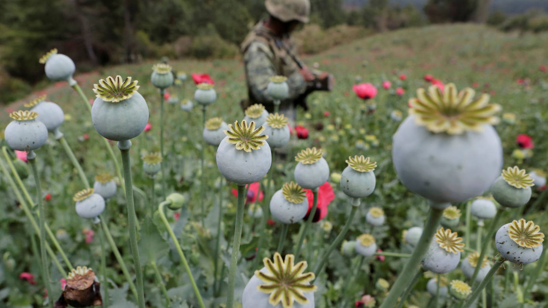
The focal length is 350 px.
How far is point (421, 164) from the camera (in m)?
0.160
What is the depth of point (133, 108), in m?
0.205
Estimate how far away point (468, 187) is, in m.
0.160
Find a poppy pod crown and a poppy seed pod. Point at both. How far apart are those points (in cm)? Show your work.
Poppy pod crown: pixel (452, 110), depth: about 15.6 cm
Poppy seed pod: pixel (448, 145), depth: about 15.7 cm
Difference in the image plane: about 1.6 cm
Depth difference = 15.7 - 15.6 = 0.1 cm
Distance = sqrt(difference in the image plane^2 + depth difference^2) = sqrt(1.6^2 + 0.1^2) = 1.6 cm
